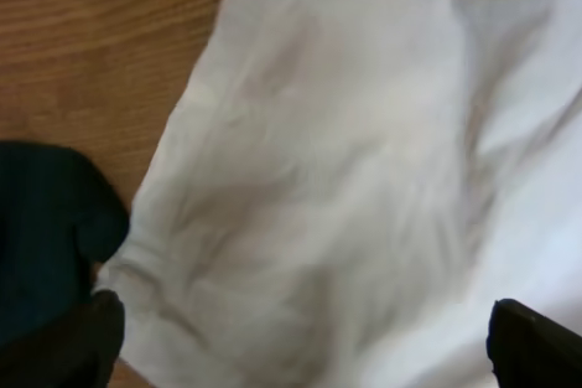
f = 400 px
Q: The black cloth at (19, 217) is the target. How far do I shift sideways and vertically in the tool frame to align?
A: Move 16.9 cm left and 5.5 cm down.
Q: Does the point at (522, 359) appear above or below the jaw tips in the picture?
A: The point at (522, 359) appears below the jaw tips in the picture.
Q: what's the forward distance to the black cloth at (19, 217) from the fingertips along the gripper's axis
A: Looks like 12.6 cm.
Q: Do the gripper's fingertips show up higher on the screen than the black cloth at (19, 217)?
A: No.
